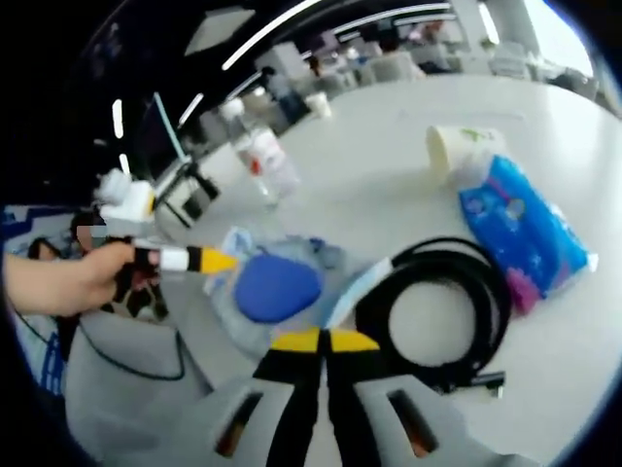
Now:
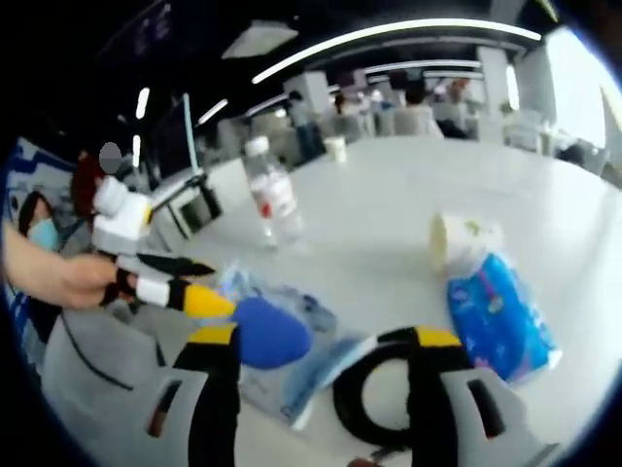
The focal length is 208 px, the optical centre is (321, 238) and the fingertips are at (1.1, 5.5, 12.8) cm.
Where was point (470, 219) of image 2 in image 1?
[467, 128]
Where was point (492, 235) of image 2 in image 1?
[493, 141]
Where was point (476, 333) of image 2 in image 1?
[502, 242]
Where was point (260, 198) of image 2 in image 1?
[247, 158]
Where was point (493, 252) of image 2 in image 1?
[497, 154]
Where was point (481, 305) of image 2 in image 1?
[500, 213]
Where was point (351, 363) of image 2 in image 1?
[365, 294]
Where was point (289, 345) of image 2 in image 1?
[300, 291]
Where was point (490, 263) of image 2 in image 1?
[497, 165]
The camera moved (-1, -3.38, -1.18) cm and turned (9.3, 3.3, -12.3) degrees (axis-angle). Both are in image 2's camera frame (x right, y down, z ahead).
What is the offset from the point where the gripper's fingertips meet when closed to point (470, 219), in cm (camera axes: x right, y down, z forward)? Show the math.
In image 1: (467, 128)
Lens distortion: too large to triangulate
Depth by eye ≈ 19.1 cm
Right of the camera ≈ 17.1 cm
Down from the camera ≈ -2.1 cm
From the fingertips = (right, down, depth) − fingertips = (17.1, -2.1, 19.1) − (1.1, 5.5, 12.8) = (16.0, -7.6, 6.3) cm
Would closing now pinch that exact spot? no
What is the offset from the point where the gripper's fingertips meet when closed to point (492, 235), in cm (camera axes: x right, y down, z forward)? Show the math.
In image 1: (493, 141)
Lens distortion: too large to triangulate
Depth by eye ≈ 16.9 cm
Right of the camera ≈ 18.6 cm
Down from the camera ≈ -0.3 cm
From the fingertips = (right, down, depth) − fingertips = (18.6, -0.3, 16.9) − (1.1, 5.5, 12.8) = (17.5, -5.8, 4.1) cm
Would closing now pinch that exact spot? no
